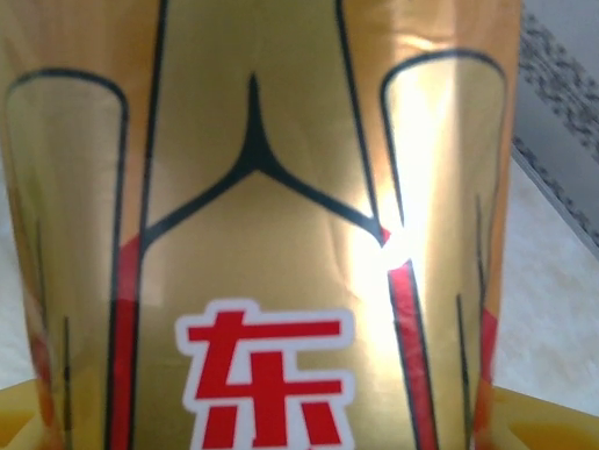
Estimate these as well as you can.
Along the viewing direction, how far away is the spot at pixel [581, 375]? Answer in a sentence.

Its depth is about 55.3 cm.

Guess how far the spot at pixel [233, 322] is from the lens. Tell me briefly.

Maybe 5.6 cm.

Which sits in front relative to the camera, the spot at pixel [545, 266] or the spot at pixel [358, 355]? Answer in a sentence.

The spot at pixel [358, 355] is nearer the lens.

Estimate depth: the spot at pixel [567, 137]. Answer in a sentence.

It's 67.2 cm away.

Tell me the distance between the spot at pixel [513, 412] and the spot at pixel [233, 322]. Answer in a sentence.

I get 5.1 cm.

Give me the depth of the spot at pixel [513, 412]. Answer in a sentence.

It's 7.6 cm away.

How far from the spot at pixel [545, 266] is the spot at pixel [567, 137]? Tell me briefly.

Close to 20.2 cm.

